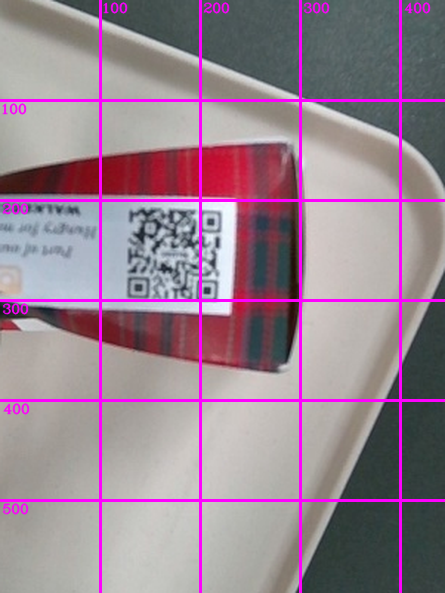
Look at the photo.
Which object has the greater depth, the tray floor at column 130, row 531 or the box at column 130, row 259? The tray floor.
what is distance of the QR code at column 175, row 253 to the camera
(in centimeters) Approx. 8.4 centimetres.
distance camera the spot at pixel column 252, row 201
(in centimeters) Approx. 8.3 centimetres.
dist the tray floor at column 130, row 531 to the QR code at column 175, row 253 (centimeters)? Approx. 16.5 centimetres.
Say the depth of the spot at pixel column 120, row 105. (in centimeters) Approx. 19.8 centimetres.
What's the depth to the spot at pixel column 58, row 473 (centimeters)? Approx. 21.5 centimetres.
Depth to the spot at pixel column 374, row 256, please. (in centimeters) Approx. 19.8 centimetres.
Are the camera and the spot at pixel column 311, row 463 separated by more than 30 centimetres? No.
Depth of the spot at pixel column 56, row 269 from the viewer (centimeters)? Approx. 8.7 centimetres.
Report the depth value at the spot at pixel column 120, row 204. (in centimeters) Approx. 8.5 centimetres.
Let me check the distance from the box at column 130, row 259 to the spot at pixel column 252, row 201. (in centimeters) Approx. 2.0 centimetres.
